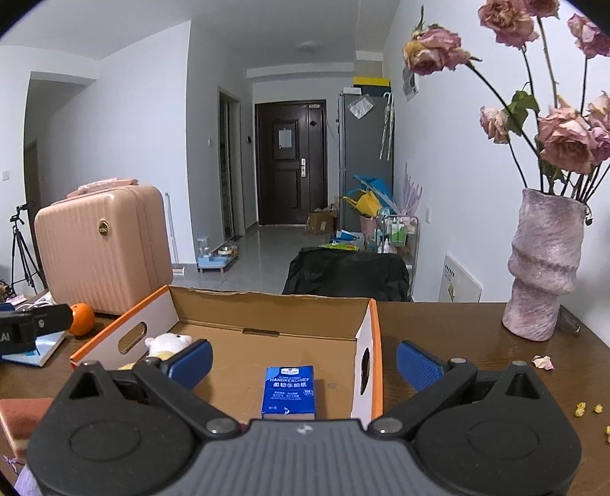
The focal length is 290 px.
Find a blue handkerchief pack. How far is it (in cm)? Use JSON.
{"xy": [288, 392], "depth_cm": 27.1}
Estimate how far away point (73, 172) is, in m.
2.441
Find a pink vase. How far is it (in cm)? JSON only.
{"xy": [541, 267], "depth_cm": 31.2}
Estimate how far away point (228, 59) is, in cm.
284.3
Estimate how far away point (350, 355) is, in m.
0.369
